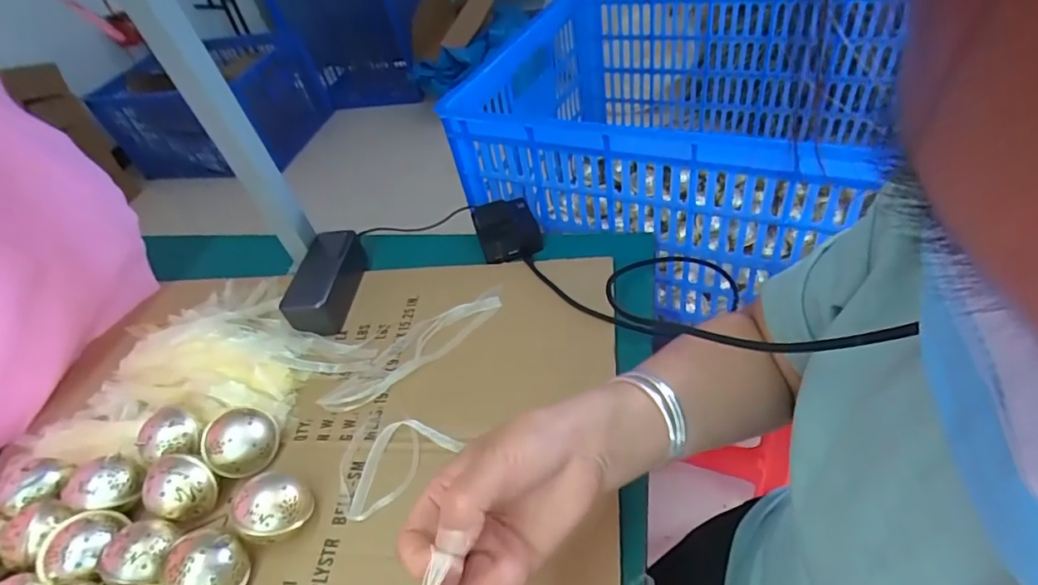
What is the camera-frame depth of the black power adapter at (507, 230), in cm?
62.9
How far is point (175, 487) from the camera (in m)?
0.419
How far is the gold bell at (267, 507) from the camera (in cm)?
42.1
